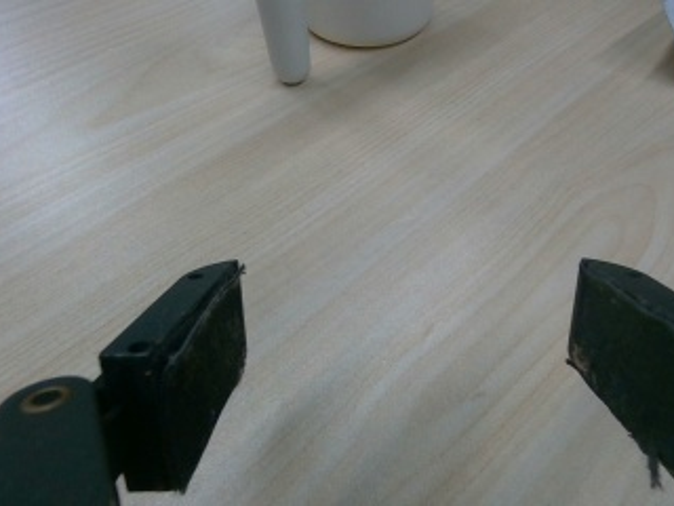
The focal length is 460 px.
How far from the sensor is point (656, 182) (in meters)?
0.17

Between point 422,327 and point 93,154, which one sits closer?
point 422,327

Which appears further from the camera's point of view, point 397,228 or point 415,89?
point 415,89

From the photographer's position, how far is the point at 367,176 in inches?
6.88

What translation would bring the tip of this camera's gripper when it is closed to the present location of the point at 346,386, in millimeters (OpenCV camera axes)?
(-16, 30, 14)

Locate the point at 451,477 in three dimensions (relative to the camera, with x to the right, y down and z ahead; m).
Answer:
(0.028, 0.055, 0.109)

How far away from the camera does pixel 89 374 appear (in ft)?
0.43

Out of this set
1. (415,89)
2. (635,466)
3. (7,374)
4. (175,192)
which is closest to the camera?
(635,466)

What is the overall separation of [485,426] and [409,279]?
1.95 inches

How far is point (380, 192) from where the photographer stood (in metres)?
0.17

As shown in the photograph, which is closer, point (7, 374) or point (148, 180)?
point (7, 374)

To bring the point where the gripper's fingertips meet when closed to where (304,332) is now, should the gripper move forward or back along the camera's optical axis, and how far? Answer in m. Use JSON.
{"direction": "forward", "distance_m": 0.024}

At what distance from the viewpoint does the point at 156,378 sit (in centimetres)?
6.6

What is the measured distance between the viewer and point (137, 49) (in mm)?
235

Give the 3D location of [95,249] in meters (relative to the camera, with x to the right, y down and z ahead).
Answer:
(-0.080, -0.001, 0.158)

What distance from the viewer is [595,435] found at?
0.11 metres

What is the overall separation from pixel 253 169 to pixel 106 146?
0.06 m

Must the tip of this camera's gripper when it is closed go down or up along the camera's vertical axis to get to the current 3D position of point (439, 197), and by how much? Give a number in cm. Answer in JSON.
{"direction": "up", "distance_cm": 2.7}

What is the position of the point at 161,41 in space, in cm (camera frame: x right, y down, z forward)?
(-9.0, -10.9, 24.0)

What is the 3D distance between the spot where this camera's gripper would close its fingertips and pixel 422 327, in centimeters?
2.9

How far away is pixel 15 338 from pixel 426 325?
0.395 ft

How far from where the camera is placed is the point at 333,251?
153mm

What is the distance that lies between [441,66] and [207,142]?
11.7cm

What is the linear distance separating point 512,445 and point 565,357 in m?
0.03

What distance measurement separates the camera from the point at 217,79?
21.7 cm

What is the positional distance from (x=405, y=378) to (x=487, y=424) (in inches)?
0.96

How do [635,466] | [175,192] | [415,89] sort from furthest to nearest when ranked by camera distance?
[415,89] → [175,192] → [635,466]
